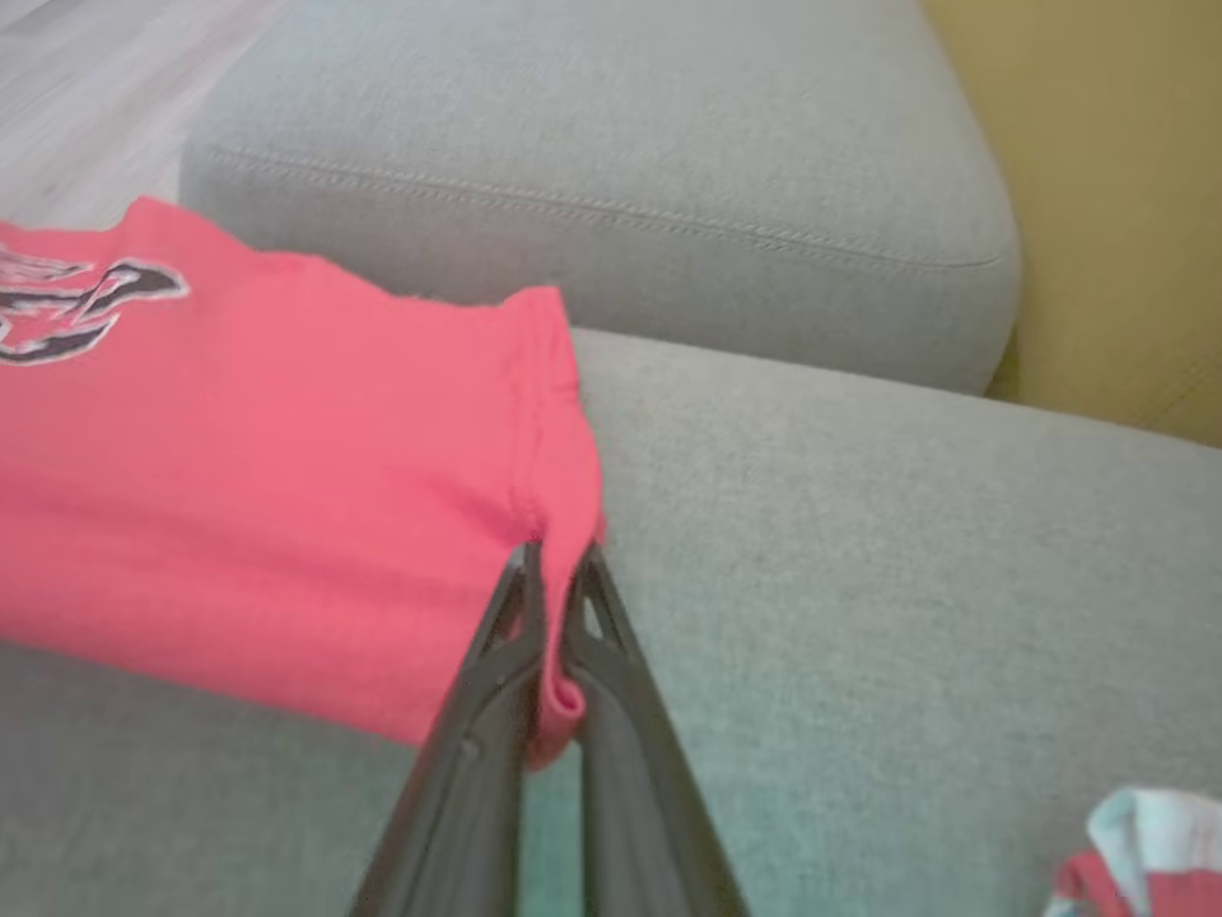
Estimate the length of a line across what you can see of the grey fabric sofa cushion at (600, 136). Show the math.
Real size ≈ 50.0 cm
Endpoints: (229, 72), (1007, 207)
Apparent size = √((1007 − 229)² + (207 − 72)²) = 790 px
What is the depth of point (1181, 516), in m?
0.214
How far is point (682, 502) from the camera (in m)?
0.190
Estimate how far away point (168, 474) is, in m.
0.151
